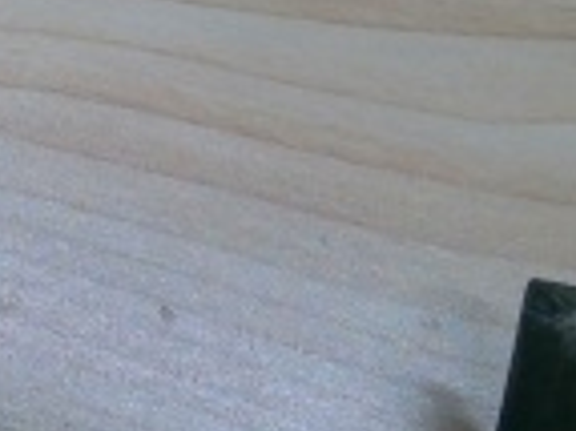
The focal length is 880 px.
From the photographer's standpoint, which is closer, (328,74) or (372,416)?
(372,416)

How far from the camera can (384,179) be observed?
0.125 meters

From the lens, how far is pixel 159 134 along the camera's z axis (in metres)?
0.122

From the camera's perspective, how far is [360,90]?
133 millimetres

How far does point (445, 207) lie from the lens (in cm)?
12.4

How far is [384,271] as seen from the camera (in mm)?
117

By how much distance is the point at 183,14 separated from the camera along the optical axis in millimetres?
135

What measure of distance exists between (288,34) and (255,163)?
2.4 centimetres

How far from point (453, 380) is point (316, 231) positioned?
0.083ft

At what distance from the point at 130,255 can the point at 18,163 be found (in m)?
0.021

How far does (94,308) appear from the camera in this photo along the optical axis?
106 mm

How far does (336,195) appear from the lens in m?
0.122

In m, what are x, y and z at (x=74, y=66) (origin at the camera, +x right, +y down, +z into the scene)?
(-0.031, -0.022, 0.126)

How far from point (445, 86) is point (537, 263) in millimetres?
30

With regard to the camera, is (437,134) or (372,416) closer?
(372,416)

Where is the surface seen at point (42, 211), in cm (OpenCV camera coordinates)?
(-3.2, -0.1, 11.2)

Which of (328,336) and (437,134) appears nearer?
(328,336)

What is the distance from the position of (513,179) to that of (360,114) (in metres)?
0.022

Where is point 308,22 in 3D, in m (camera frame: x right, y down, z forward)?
(0.002, -0.029, 0.138)

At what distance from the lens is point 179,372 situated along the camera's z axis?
10.4 cm
